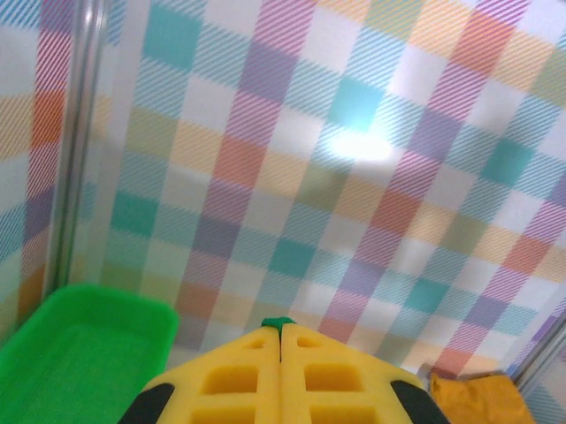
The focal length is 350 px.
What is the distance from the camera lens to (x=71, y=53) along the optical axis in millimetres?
552

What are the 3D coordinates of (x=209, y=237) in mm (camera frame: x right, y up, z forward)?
(-147, -51, 744)

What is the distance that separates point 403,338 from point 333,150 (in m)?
0.533

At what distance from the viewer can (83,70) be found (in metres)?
0.579

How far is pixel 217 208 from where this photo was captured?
719 millimetres

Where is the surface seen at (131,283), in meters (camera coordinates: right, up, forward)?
(-0.330, -0.157, 0.778)

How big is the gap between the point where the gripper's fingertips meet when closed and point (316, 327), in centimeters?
80.6

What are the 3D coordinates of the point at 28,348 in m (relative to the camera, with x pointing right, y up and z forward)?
(-0.455, -0.247, 0.627)

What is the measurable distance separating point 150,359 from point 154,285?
0.157 metres

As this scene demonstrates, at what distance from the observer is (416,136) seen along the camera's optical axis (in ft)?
2.234

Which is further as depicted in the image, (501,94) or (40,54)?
(501,94)

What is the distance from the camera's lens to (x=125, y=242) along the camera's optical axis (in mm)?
738

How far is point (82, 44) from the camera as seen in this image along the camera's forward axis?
55.9 centimetres

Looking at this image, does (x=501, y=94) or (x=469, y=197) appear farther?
(x=469, y=197)

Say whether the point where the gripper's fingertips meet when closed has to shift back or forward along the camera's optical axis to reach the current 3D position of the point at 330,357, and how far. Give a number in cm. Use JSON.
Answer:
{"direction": "back", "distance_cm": 1.9}

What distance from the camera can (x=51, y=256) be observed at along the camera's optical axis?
2.317ft

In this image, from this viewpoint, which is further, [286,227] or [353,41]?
[286,227]

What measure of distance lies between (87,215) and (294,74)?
49.9cm

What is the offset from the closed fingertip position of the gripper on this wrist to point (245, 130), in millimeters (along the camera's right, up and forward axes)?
(-62, 193, 567)

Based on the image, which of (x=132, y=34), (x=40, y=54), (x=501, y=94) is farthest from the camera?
(x=501, y=94)

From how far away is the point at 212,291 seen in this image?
798 millimetres

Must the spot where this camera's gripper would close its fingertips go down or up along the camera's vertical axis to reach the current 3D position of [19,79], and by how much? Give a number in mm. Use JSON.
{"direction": "up", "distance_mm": 210}

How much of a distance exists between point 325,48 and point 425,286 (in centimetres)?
58.2

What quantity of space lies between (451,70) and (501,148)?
0.659 feet

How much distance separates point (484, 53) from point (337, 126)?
0.958ft

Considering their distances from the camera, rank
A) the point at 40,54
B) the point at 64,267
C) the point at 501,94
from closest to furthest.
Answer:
the point at 40,54 → the point at 501,94 → the point at 64,267

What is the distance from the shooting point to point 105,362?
0.700 meters
